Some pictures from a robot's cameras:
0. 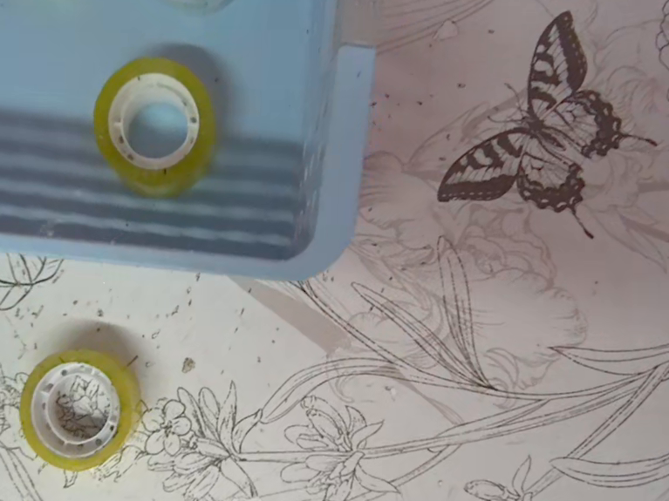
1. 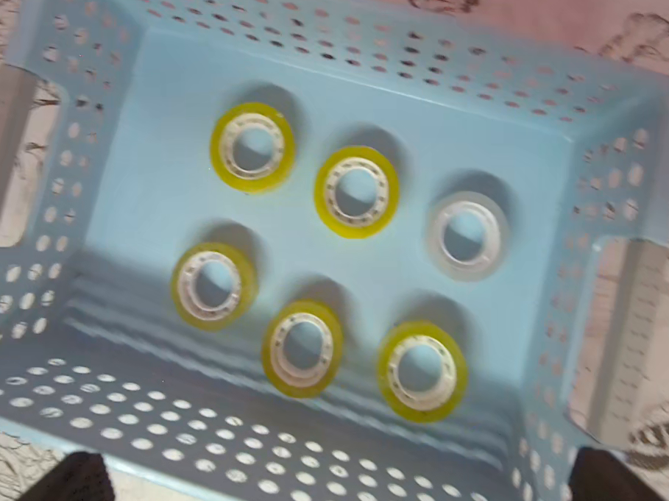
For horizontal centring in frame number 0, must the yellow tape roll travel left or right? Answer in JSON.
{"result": "right"}
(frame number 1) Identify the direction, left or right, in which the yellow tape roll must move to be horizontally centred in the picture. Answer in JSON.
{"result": "right"}
